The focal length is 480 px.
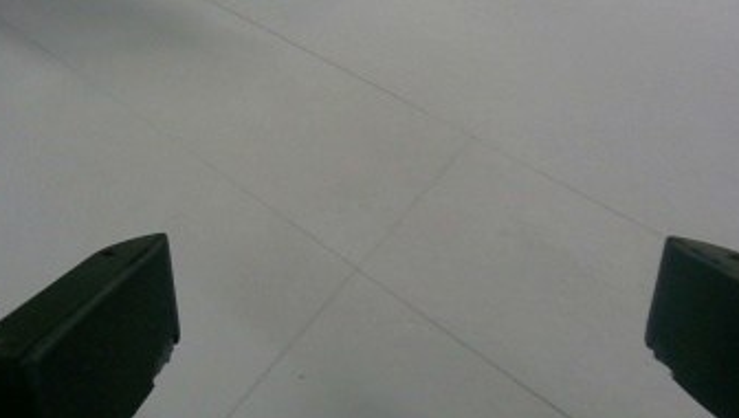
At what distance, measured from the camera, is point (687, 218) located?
21.3 centimetres

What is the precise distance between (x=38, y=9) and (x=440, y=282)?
31.2 centimetres

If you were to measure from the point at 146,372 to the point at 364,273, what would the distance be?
129 mm

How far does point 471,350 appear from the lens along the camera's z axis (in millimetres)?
183

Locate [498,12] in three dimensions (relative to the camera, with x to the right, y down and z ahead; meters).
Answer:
(0.078, -0.119, 0.294)

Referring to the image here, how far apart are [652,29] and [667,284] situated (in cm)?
25.4

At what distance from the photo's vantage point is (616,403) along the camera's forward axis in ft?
0.561

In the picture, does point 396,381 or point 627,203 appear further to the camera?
point 627,203

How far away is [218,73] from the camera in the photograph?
0.271 m

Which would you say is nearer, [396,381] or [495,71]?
[396,381]

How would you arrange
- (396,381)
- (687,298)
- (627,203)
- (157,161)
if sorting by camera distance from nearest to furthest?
1. (687,298)
2. (396,381)
3. (627,203)
4. (157,161)

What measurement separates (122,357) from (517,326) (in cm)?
15.3

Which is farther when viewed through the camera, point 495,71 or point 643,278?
point 495,71

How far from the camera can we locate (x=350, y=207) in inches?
8.65

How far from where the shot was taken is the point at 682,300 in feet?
0.277

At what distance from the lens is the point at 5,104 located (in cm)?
26.3

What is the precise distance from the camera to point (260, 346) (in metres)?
0.186

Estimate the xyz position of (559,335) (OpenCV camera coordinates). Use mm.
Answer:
(74, 50, 185)

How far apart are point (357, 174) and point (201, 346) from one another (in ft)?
0.338

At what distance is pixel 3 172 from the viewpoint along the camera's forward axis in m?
0.237

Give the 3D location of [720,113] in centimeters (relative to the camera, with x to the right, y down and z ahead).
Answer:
(18.0, -4.9, 24.7)

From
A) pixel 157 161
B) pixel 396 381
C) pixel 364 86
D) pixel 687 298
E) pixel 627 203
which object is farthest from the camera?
pixel 364 86

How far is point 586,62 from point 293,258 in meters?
0.195
